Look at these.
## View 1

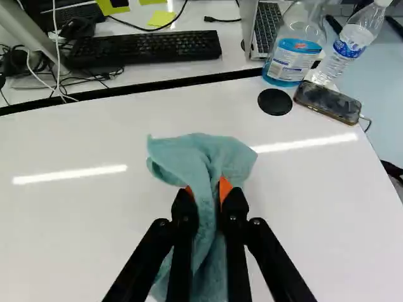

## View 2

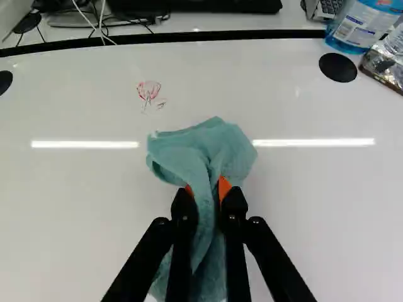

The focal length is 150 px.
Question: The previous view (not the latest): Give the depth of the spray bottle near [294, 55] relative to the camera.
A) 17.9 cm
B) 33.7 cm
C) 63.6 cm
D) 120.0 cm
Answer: B

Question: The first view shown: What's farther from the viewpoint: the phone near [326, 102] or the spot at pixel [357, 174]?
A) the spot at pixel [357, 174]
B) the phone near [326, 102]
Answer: B

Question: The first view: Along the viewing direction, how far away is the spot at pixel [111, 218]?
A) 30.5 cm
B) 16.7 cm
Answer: A

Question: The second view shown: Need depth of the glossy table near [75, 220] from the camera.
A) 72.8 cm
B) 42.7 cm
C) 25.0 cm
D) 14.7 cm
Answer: C

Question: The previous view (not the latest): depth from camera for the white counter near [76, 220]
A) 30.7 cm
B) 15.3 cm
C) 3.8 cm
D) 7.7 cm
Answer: A

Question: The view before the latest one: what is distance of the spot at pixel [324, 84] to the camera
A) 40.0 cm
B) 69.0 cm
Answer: A

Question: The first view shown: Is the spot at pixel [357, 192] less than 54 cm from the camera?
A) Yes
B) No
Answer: A

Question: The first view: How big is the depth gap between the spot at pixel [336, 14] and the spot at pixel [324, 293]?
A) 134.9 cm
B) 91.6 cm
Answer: A

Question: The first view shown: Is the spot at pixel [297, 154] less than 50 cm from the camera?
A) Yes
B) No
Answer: A

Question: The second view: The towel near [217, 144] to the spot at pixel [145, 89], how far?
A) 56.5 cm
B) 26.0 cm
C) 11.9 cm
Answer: B

